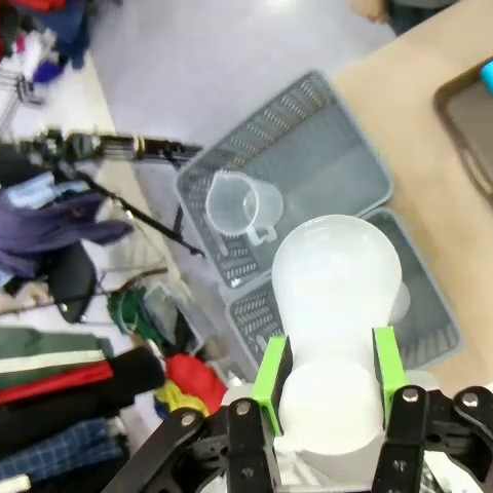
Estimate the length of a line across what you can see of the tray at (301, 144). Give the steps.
True size: about 32.1 cm
Edges: (195, 229), (359, 129)
Apparent size = sqrt((359 - 195)^2 + (229 - 129)^2) = 192 px
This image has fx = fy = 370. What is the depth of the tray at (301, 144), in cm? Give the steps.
Depth = focal length * true size / apparent size = 370 * 32.1 / 192 = 61.9 cm
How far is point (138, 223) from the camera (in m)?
1.942
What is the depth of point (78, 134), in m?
0.970
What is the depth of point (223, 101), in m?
1.725
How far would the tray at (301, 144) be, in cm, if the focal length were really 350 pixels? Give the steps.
Depth = focal length * true size / apparent size = 350 * 32.1 / 192 = 58.5 cm
